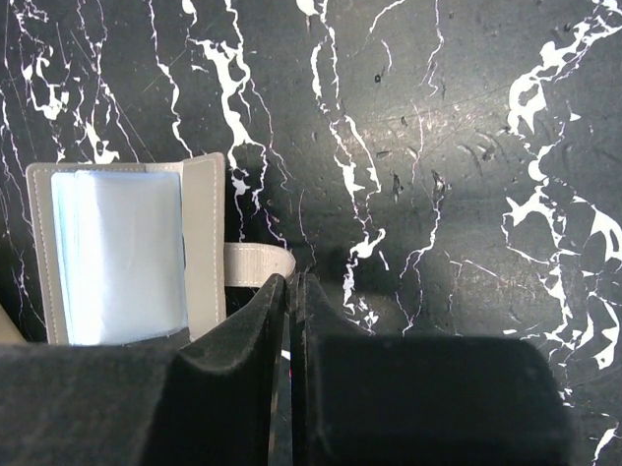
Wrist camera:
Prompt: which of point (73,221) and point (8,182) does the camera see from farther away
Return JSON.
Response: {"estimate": "point (8,182)"}

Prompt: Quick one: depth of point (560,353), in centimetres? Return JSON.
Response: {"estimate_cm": 19.4}

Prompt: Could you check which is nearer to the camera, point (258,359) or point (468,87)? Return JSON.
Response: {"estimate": "point (258,359)"}

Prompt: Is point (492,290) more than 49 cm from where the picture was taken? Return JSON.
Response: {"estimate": false}

